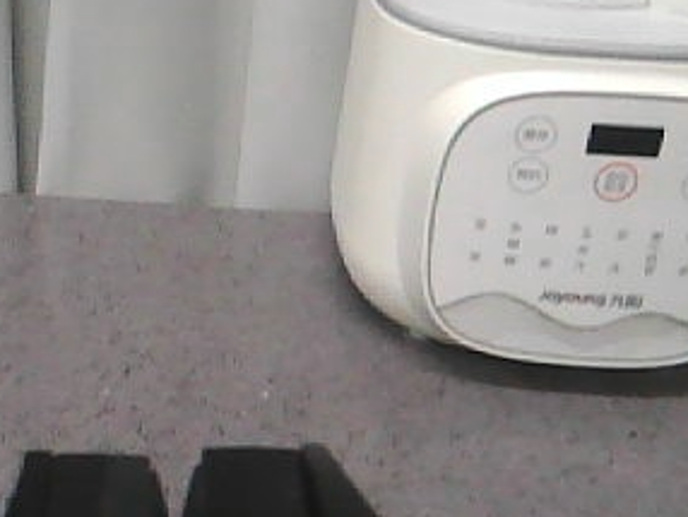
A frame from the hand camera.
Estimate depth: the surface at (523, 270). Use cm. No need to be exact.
Somewhere near 55 centimetres.
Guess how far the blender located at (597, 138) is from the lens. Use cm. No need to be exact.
It's roughly 52 centimetres from the lens.
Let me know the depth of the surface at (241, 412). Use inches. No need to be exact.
I'd estimate 21 inches.
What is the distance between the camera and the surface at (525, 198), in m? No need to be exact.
0.53 metres or so.
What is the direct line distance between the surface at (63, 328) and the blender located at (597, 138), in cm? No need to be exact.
27 centimetres
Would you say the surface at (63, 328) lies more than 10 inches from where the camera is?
Yep.
